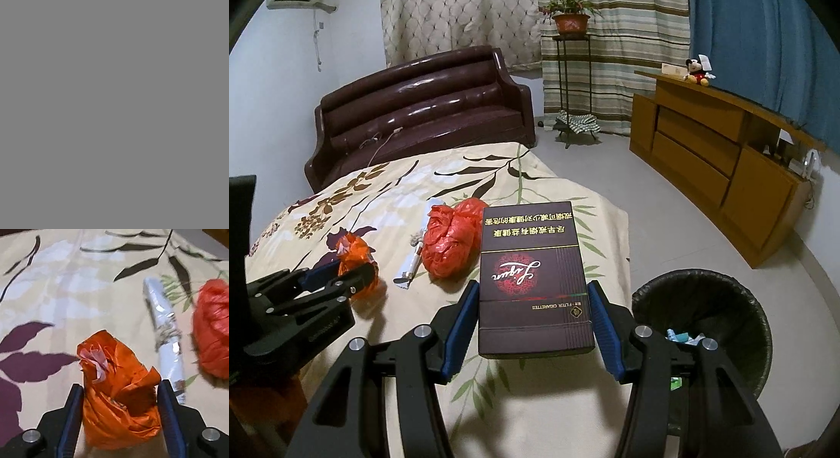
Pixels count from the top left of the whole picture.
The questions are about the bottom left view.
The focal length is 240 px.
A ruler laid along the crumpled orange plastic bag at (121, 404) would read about 53 millimeters.
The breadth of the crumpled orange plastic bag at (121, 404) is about 33 millimeters.
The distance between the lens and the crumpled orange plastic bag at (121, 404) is 102 millimeters.
